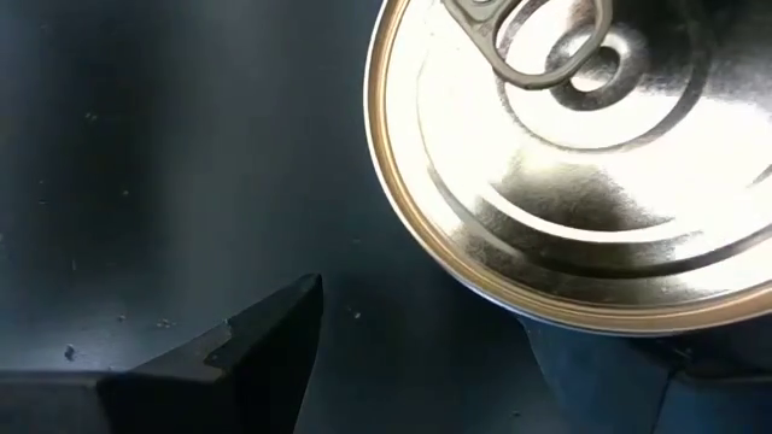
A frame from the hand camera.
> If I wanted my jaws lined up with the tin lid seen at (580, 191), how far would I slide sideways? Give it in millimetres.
right: 38
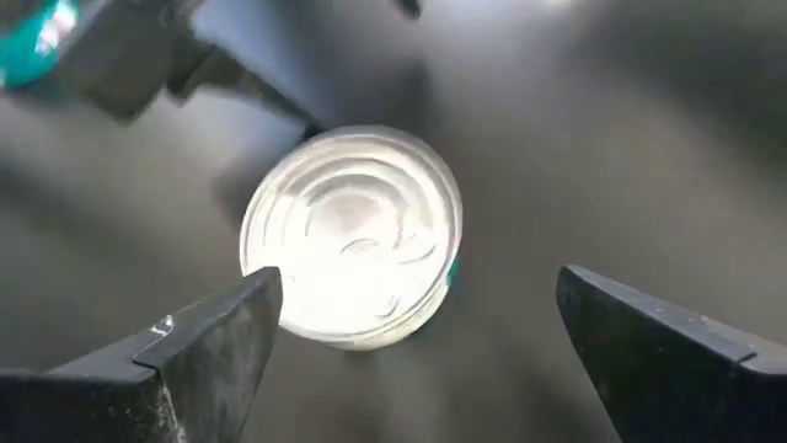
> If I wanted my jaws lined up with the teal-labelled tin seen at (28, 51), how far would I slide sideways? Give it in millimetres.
left: 258
